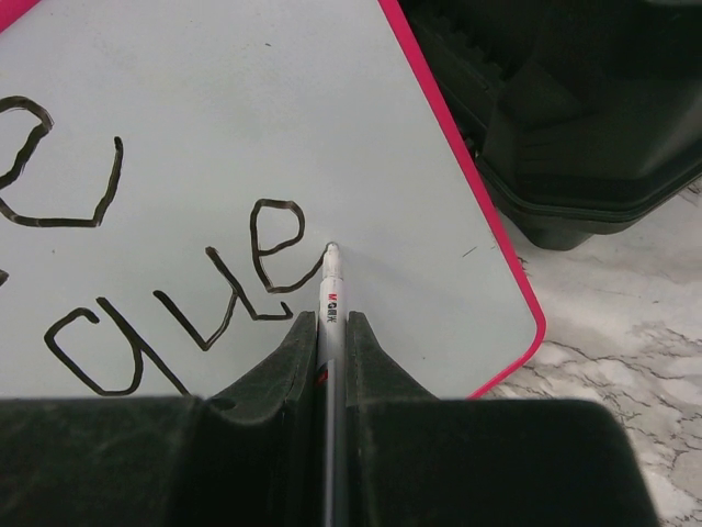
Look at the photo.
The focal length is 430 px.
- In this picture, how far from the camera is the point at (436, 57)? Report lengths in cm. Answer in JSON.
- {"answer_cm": 21.9}
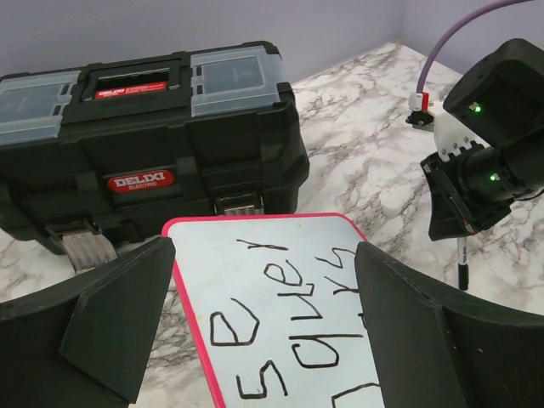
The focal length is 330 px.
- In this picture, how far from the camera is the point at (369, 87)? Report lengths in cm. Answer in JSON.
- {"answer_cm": 74.6}
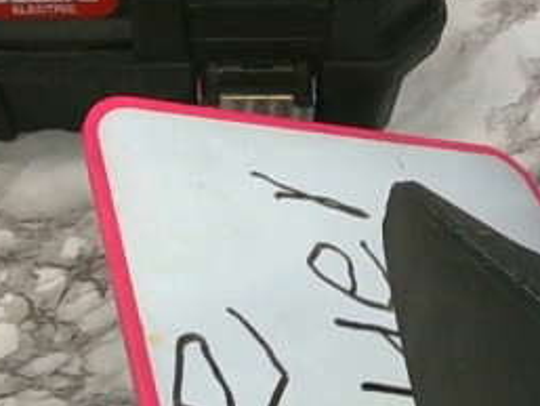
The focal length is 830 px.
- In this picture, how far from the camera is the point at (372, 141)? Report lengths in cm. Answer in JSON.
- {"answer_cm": 43.9}
